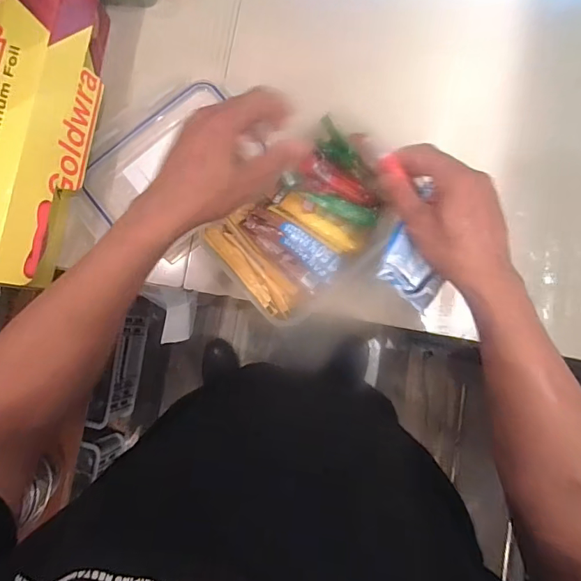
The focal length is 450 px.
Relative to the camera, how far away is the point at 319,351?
1323 millimetres

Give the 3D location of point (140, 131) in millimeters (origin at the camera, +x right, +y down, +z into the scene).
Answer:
(-184, -194, 522)

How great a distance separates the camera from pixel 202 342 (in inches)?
50.09

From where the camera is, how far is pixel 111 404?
105.6 cm

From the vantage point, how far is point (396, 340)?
129.0 cm

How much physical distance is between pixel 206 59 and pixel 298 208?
25.0 centimetres

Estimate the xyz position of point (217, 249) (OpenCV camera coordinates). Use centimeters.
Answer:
(-7.3, -4.1, 43.8)

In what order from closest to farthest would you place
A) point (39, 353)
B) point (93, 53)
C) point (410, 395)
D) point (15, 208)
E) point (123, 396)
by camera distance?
1. point (39, 353)
2. point (15, 208)
3. point (93, 53)
4. point (123, 396)
5. point (410, 395)

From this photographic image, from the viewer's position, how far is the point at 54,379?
1.013 ft

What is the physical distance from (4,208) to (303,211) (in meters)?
0.292

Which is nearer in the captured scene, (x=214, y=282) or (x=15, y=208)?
(x=15, y=208)

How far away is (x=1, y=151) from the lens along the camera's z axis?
0.414m

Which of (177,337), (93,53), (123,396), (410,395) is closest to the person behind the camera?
(93,53)

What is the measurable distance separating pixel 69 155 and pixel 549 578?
541mm

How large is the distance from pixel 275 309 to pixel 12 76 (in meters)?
0.354

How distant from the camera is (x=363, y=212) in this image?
0.462 metres

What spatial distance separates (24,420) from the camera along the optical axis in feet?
0.973

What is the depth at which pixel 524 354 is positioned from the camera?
0.335 m

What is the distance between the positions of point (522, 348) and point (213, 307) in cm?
100.8

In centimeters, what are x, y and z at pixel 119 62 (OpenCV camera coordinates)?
(-21.5, -28.6, 52.6)

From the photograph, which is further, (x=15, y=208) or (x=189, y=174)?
(x=15, y=208)

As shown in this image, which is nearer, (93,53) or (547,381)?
(547,381)

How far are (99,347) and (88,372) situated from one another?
22 mm
